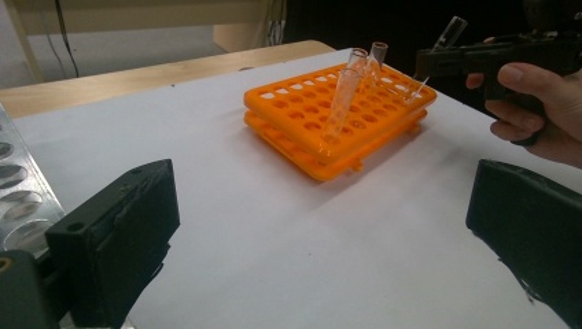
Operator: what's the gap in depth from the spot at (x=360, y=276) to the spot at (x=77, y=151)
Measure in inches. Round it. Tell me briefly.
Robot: Just about 2 inches.
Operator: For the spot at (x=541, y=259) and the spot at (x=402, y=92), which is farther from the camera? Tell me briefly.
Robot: The spot at (x=402, y=92).
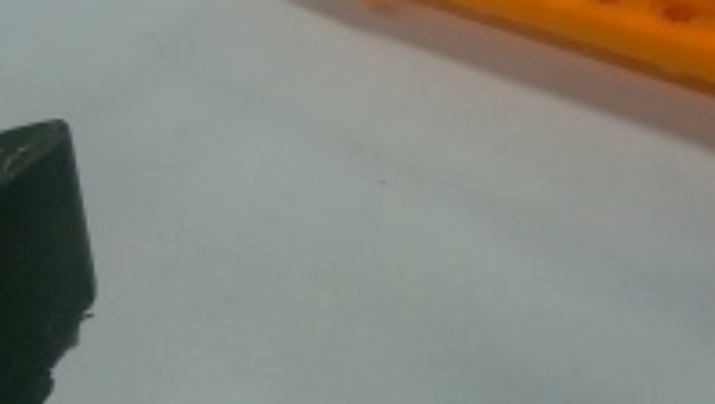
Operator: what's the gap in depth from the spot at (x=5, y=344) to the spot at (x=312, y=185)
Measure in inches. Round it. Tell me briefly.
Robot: Just about 6 inches.
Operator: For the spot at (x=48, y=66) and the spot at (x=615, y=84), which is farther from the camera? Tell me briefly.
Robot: The spot at (x=48, y=66).
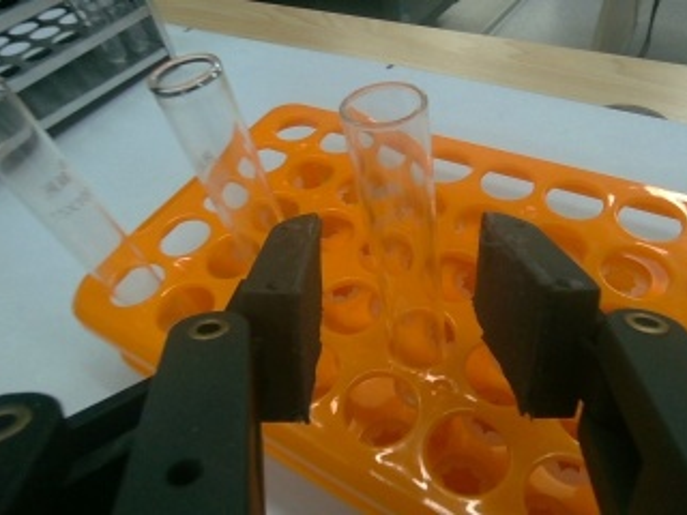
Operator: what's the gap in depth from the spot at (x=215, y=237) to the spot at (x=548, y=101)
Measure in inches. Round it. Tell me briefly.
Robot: Just about 4 inches.
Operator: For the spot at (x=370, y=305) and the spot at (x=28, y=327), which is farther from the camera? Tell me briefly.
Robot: The spot at (x=28, y=327).
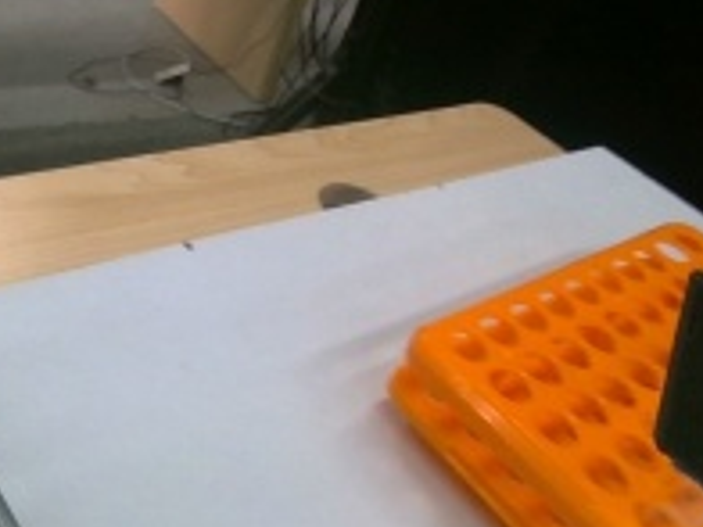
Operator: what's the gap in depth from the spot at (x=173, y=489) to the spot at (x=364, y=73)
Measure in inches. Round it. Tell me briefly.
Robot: Just about 51 inches.
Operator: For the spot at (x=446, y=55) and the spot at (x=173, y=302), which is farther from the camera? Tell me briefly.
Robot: The spot at (x=446, y=55).
